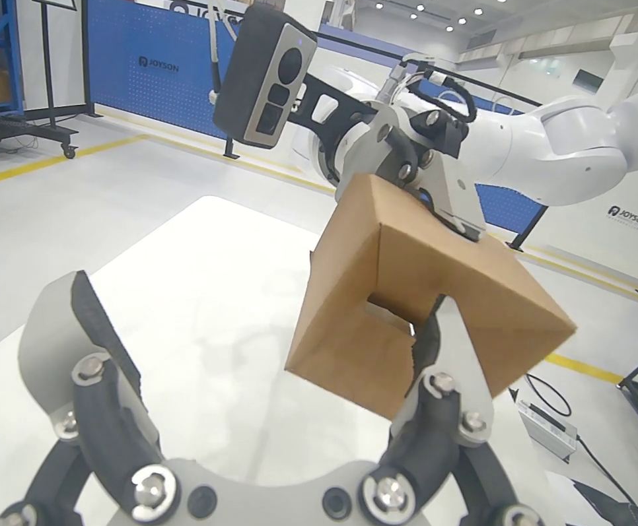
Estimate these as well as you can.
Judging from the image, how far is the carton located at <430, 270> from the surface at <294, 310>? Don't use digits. thirty-five centimetres
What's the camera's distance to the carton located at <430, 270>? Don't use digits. eleven centimetres
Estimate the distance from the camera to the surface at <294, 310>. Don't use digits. forty-five centimetres
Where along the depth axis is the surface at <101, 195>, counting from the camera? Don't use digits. one hundred seventy-four centimetres
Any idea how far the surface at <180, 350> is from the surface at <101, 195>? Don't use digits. one hundred eighty-nine centimetres
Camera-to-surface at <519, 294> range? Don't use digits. twelve centimetres
